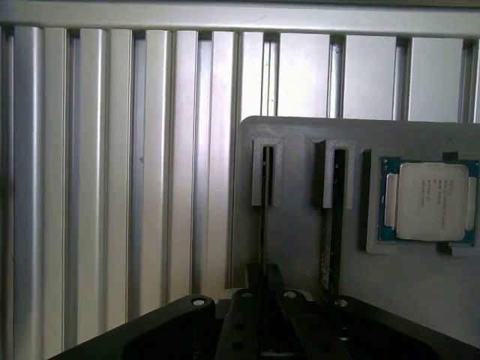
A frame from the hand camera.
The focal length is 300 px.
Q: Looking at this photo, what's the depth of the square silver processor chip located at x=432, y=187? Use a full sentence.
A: The camera is separated from the square silver processor chip located at x=432, y=187 by 15.6 cm.
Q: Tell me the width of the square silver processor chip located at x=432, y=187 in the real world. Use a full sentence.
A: Edge to edge, the square silver processor chip located at x=432, y=187 spans 3.8 cm.
